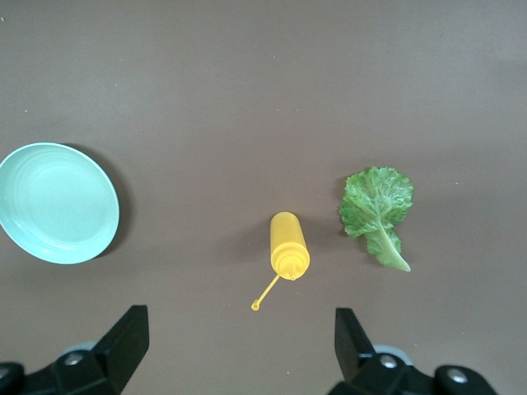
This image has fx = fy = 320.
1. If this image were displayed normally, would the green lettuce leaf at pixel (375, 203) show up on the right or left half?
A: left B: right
B
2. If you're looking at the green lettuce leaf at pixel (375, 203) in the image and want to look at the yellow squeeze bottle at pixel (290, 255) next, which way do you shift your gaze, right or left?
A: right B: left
B
